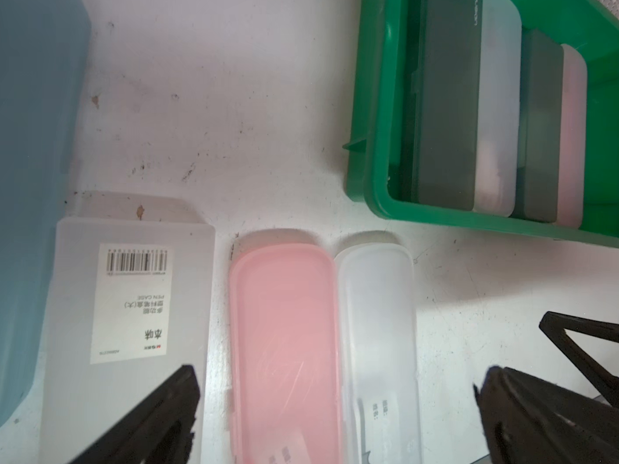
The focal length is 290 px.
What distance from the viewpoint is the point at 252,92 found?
0.205 meters

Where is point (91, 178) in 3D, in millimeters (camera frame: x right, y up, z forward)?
(-120, 29, 175)

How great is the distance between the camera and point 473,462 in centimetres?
30.9

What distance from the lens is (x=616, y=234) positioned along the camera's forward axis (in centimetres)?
32.2

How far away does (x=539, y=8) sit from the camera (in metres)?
0.282

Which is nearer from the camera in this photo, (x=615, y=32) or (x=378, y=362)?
(x=378, y=362)

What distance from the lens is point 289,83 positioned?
21.5 cm

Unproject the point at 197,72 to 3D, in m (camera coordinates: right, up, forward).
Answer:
(-0.070, 0.096, 0.192)

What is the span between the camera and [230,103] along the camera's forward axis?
7.89 inches

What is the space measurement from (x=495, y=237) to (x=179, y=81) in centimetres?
32.9

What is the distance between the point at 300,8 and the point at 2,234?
21.7cm

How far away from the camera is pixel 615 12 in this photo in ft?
1.272

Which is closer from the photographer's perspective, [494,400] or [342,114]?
[494,400]

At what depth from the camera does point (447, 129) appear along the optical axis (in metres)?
0.241

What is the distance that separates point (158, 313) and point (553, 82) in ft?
1.410

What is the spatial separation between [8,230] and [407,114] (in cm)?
26.0

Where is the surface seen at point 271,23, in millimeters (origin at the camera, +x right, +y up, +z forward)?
(-27, 140, 208)

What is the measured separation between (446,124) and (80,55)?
25.0cm

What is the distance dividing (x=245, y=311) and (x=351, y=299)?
0.087 m

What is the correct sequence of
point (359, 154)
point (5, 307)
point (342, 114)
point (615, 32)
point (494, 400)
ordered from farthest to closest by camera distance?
point (615, 32)
point (342, 114)
point (359, 154)
point (5, 307)
point (494, 400)

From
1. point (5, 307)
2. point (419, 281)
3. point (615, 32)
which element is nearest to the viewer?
point (5, 307)

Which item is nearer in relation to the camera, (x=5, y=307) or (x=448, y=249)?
(x=5, y=307)

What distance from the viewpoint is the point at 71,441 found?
170mm
